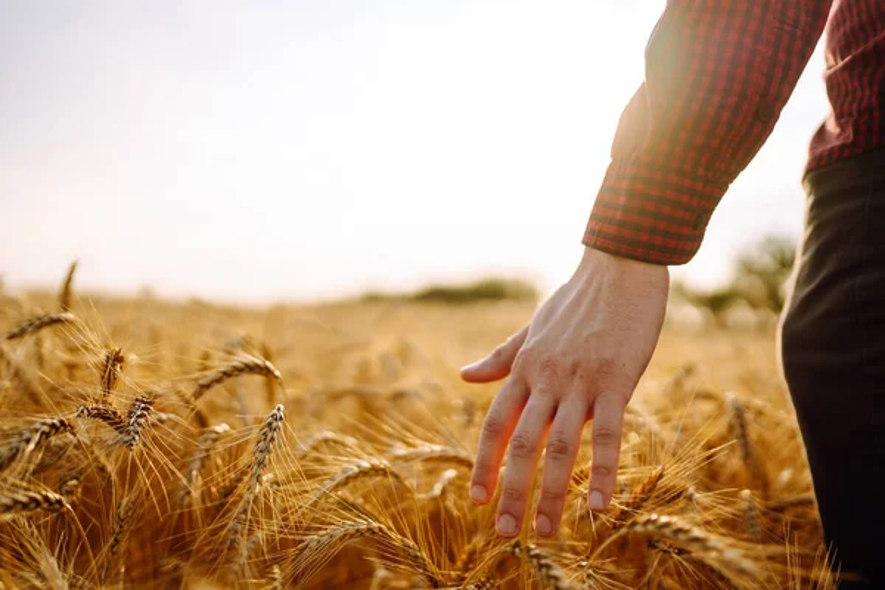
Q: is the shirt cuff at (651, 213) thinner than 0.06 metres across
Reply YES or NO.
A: NO
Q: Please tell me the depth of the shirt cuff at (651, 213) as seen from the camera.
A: approximately 63.1 centimetres
